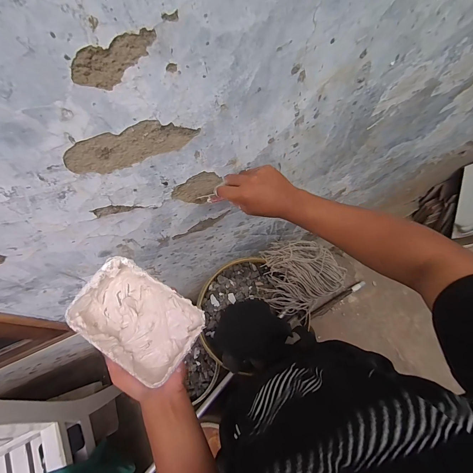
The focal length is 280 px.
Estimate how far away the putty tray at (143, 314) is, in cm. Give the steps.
Edges: (85, 284), (184, 358)
Physical size: about 17.4 cm
Apparent size = sqrt((184 - 85)^2 + (358 - 284)^2) = 124 px
Depth = focal length * physical size / apparent size = 280 * 17.4 / 124 = 39.3 cm
